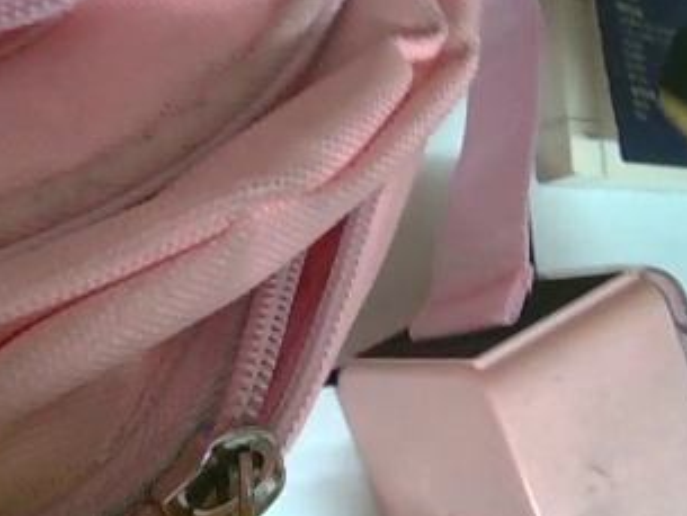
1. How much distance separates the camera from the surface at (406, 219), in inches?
Looks like 8.9 inches.
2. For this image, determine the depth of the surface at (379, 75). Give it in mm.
Maybe 123 millimetres.
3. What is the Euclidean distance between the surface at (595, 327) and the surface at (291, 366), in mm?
roughly 91 millimetres
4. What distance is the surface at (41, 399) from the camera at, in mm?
Maybe 98 millimetres.
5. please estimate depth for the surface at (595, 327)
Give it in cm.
I'd estimate 18.1 centimetres.
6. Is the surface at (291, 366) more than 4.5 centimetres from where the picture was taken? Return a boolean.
true
